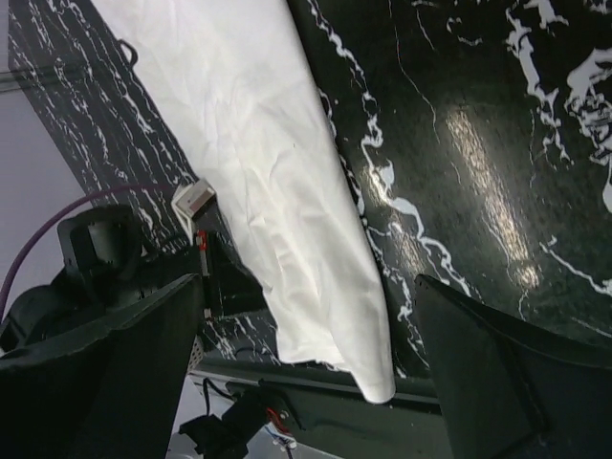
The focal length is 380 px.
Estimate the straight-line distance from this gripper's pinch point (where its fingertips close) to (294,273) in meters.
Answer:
0.242

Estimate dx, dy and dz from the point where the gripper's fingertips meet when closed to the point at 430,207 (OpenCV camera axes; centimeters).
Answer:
(9.1, -3.8, 12.8)

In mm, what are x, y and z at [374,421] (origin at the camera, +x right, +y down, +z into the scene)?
(78, 228, 452)

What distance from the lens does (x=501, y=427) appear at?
0.082 meters

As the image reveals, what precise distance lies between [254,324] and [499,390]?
0.494 metres

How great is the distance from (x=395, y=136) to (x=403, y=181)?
0.034 meters

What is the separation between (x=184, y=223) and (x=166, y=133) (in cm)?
13.2

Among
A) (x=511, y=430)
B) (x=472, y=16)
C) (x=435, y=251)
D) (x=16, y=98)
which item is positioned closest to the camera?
(x=511, y=430)

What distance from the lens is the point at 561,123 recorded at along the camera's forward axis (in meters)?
0.202

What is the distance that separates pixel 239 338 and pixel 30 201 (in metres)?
0.538

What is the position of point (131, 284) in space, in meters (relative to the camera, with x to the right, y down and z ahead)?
(-0.184, 0.053, 0.385)

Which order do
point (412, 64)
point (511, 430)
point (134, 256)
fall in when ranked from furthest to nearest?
point (134, 256) > point (412, 64) > point (511, 430)

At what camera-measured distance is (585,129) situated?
0.644ft

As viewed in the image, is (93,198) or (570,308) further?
(93,198)

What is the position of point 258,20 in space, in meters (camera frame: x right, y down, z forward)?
(-0.039, -0.164, 0.287)

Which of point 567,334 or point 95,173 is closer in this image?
point 567,334

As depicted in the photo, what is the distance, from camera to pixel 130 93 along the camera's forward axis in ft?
1.591

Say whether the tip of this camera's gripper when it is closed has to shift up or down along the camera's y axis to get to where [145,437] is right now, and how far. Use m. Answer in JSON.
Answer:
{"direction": "down", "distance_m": 0.036}

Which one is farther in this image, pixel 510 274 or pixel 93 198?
pixel 93 198

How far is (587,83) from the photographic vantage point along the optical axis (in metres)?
0.188

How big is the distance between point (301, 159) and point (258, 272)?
0.152 meters

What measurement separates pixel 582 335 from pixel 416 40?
22.0cm

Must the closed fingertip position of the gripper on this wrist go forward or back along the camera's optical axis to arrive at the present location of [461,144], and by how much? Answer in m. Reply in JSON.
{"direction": "forward", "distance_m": 0.093}

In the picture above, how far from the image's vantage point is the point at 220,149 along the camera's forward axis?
390 mm

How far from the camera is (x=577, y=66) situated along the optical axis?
18.7 centimetres

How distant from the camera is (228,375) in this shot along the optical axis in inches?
28.49

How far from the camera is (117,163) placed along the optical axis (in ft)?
2.019
